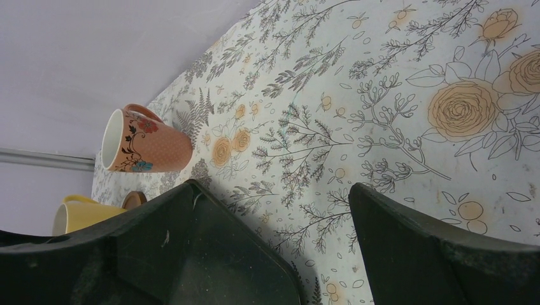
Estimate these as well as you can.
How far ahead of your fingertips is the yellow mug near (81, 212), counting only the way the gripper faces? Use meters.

Approx. 0.122 meters.

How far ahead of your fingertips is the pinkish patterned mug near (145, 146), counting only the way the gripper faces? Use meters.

Approx. 0.155 meters.

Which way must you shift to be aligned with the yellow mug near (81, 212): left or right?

Going by the photo, left.

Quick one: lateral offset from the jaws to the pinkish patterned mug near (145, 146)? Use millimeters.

164 millimeters left, approximately.

